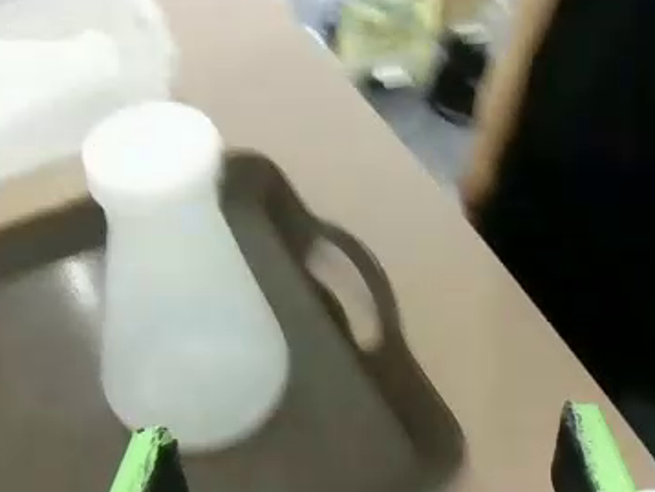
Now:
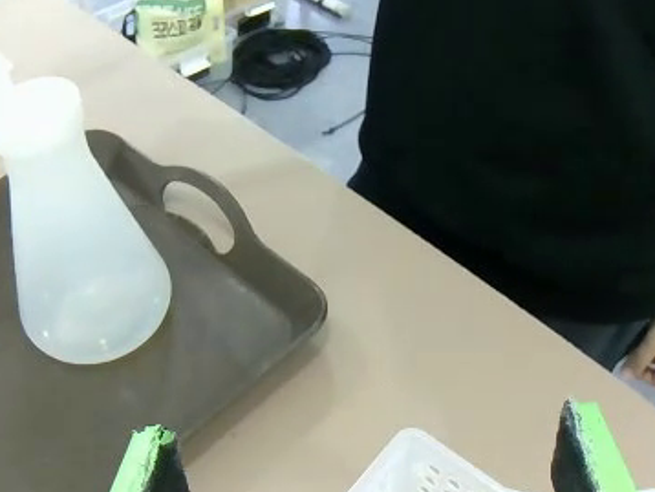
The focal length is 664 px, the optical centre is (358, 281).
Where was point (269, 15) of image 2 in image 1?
[478, 38]
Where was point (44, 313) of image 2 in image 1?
[129, 373]
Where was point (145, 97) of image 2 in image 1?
[322, 121]
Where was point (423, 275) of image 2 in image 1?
hidden
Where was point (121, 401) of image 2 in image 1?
out of view
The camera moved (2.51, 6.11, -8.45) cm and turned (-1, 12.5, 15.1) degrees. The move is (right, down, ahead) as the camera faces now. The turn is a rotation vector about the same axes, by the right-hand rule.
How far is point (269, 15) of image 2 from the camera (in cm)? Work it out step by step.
Same point in image 1: (478, 38)
Lens distortion: too large to triangulate
Estimated depth ≈ 219.4 cm
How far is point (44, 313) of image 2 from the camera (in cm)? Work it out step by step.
Same point in image 1: (129, 373)
Lens distortion: too large to triangulate
Estimated depth ≈ 36.7 cm
